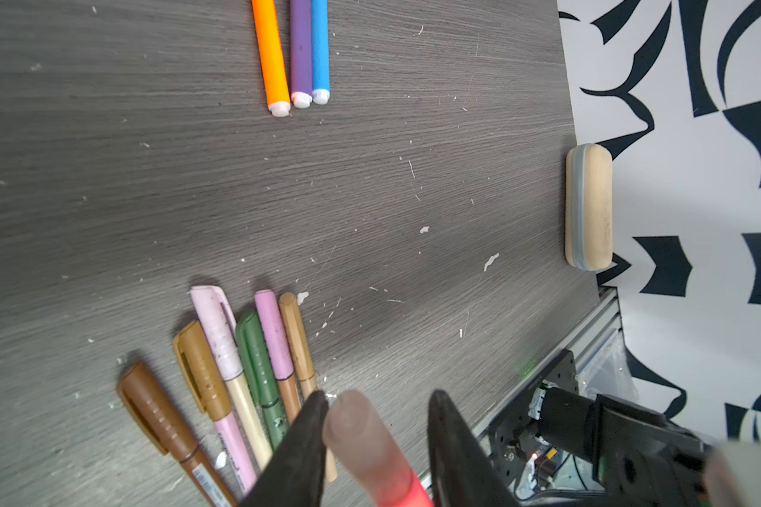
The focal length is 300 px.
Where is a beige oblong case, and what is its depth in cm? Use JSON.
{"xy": [586, 222], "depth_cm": 43.8}
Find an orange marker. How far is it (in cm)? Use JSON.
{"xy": [282, 96], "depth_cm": 21.1}
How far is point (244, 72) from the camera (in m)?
0.211
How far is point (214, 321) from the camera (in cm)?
18.5
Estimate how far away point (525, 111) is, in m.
0.420
